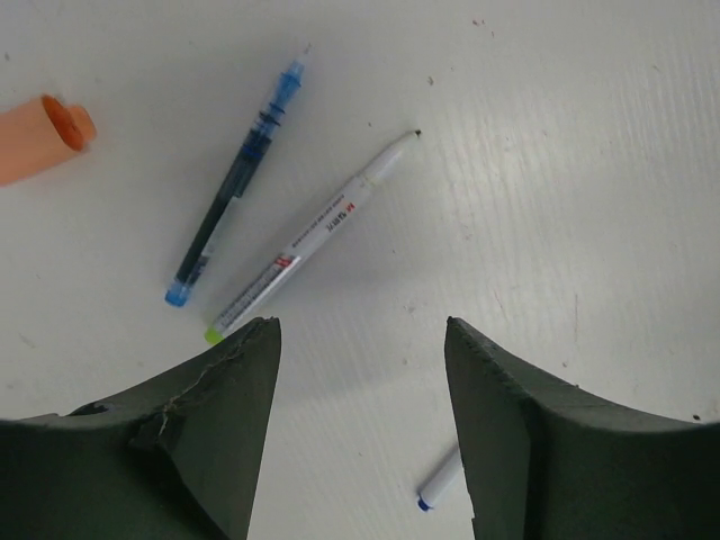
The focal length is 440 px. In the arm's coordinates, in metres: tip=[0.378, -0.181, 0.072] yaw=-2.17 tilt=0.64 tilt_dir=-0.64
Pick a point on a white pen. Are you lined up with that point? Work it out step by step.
White pen: at (356, 191)
Where the gripper would land, going straight down: (359, 287)
Gap right in the image ≈ -0.001 m
Gap up in the image ≈ 0.043 m
Image right, in the arm's axes = (cos(yaw), sin(yaw)) = (cos(-2.17), sin(-2.17)) = (-0.564, -0.826)
Image up, in the arm's axes = (-sin(yaw), cos(yaw)) = (0.826, -0.564)
Move = gap right · image right + gap up · image up = -0.001 · (-0.564, -0.826) + 0.043 · (0.826, -0.564) = (0.036, -0.023) m
Goal = tip + move = (0.378, -0.181) + (0.036, -0.023) = (0.414, -0.204) m
Length of the move = √(0.036² + (-0.023)²) = 0.043 m
Lined up (within 0.02 m)? 0.043 ≥ 0.02, so no
